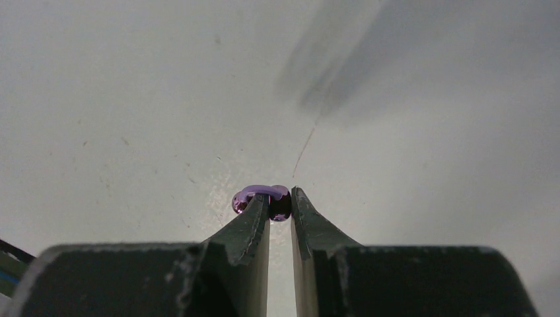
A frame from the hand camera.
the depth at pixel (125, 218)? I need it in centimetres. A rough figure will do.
Approximately 25 cm.
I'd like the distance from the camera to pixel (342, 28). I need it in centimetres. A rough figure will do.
Approximately 13 cm.
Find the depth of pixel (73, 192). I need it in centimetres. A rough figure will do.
Approximately 25 cm.
